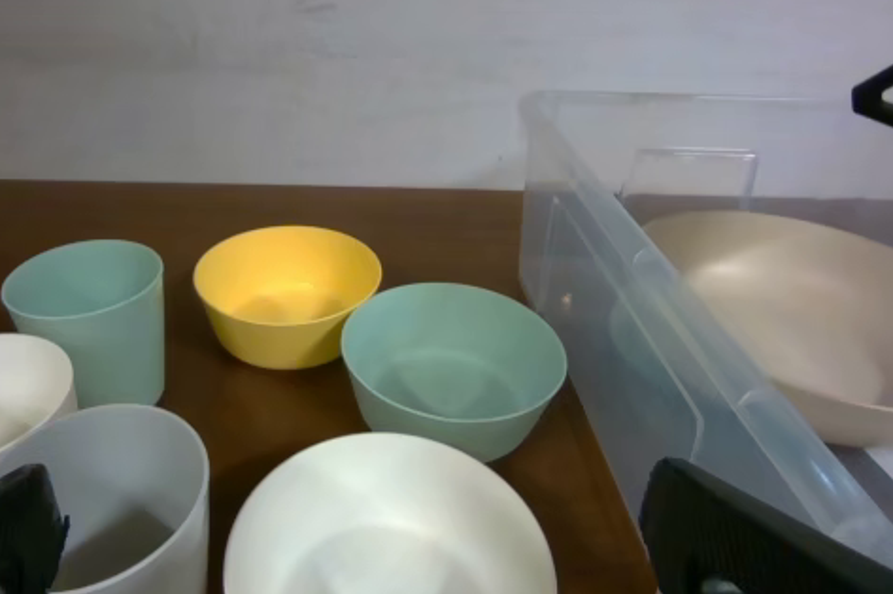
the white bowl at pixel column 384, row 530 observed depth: 0.274 meters
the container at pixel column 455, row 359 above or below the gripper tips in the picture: Above
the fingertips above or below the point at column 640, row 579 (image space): Above
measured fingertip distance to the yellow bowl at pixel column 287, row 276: 0.357 meters
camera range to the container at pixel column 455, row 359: 0.388 meters
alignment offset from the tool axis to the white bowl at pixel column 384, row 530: Right: 0.012 meters, then down: 0.150 meters
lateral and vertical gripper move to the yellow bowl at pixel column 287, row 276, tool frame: Left: 0.052 meters, then down: 0.123 meters
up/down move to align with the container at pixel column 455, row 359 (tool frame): Down: 0.144 meters
